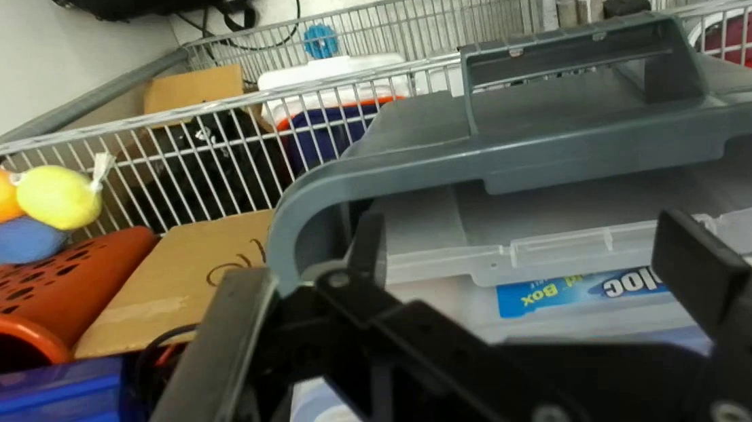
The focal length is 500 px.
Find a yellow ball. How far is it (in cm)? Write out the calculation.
Location: (58, 200)
Edges: (47, 224), (71, 170)
Apparent size = sqrt((71 - 47)**2 + (224 - 170)**2) = 59 px
True size ~ 6.6 cm
Depth = focal length * true size / apparent size = 500 * 6.6 / 59 = 55.9 cm
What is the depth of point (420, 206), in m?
0.405
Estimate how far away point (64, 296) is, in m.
0.480
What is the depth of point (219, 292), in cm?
10.7
